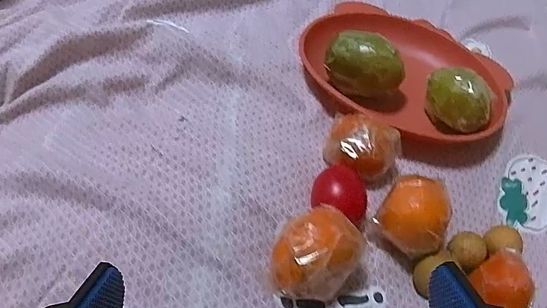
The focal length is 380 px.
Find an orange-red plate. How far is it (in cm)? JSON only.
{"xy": [427, 47], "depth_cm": 28.4}
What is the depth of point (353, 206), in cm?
18.4
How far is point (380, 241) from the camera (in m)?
0.191
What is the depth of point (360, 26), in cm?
29.1
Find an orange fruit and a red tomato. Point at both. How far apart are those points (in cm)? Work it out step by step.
Orange fruit: at (413, 217), depth ~ 17.2 cm
Red tomato: at (341, 189), depth ~ 18.5 cm
Offset in the image plane ~ 3.6 cm
Depth offset = 18.5 - 17.2 = 1.3 cm
Distance = sqrt(offset in the image plane**2 + depth offset**2) = sqrt(3.6**2 + 1.3**2) = 3.8 cm
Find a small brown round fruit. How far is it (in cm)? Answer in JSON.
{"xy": [502, 237], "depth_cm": 18.7}
